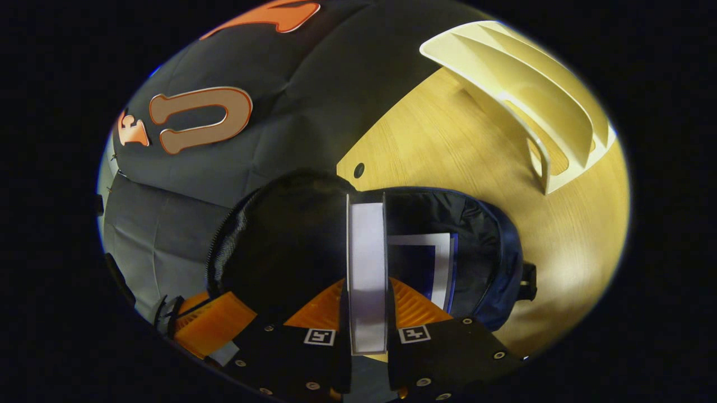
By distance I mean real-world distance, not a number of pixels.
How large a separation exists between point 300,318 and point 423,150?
14.85 inches

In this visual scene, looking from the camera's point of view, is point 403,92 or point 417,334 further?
point 403,92

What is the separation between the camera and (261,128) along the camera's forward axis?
0.407 meters

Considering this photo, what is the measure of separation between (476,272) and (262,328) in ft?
0.810

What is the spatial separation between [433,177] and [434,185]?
2.0cm

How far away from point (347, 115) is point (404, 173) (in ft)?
0.851

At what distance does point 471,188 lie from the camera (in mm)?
250

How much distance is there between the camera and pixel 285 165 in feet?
1.880

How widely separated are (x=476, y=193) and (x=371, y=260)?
21.2 cm

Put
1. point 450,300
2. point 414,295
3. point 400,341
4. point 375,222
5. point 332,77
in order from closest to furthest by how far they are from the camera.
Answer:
1. point 400,341
2. point 414,295
3. point 375,222
4. point 450,300
5. point 332,77

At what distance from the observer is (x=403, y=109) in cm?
42.2

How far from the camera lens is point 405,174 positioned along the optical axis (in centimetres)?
38.0

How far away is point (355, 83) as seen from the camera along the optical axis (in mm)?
352

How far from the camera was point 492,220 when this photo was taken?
0.619 feet

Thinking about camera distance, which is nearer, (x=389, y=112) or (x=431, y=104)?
(x=431, y=104)

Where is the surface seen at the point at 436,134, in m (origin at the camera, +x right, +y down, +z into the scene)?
(0.159, -0.168, 0.326)

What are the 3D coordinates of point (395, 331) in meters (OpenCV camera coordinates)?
(0.018, 0.070, 0.068)

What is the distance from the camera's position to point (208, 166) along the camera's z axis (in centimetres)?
43.6

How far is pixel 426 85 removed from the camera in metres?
0.362

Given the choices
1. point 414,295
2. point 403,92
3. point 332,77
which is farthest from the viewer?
point 403,92

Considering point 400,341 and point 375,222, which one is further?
point 375,222

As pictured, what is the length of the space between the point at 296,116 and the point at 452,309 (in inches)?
22.64

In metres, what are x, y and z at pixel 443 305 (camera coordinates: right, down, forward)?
(0.116, 0.157, 0.197)
